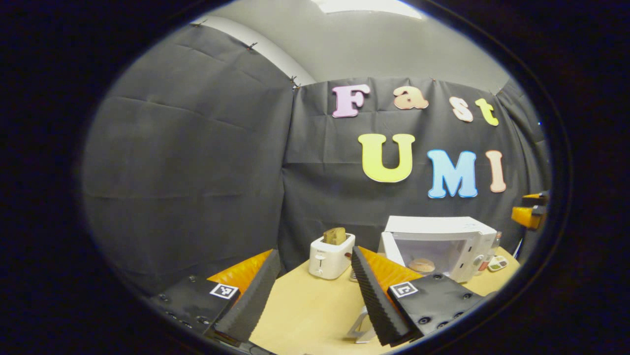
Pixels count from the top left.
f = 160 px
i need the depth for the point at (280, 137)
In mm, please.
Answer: Its depth is about 1050 mm.
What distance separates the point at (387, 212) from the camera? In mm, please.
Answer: Approximately 823 mm.
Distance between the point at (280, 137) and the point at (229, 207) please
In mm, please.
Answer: roughly 639 mm
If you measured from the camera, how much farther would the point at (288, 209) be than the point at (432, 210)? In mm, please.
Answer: Looks like 328 mm.
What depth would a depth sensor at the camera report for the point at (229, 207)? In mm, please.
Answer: The depth is 694 mm.
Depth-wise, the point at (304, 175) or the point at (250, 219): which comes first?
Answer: That's the point at (250, 219).
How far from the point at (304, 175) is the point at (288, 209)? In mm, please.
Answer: Roughly 288 mm.
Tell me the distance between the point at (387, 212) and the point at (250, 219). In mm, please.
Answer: Just about 776 mm.
